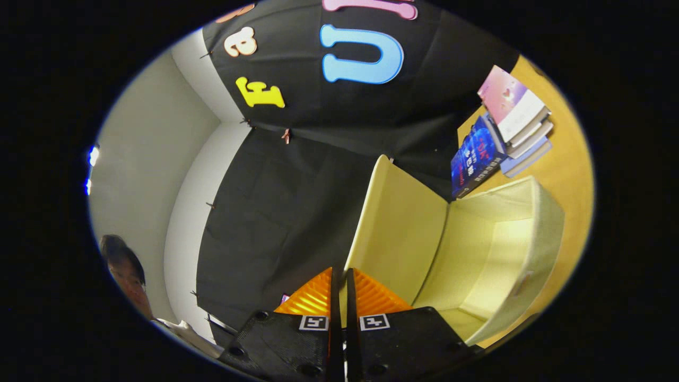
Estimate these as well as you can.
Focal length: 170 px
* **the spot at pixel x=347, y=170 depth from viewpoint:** 104.7 cm
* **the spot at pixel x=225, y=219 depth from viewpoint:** 106.6 cm
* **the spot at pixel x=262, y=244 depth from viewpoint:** 98.9 cm
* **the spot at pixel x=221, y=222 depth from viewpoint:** 106.5 cm
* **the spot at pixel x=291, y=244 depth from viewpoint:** 97.1 cm
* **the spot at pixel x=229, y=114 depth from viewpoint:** 147.6 cm
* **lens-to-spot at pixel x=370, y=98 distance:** 67.1 cm
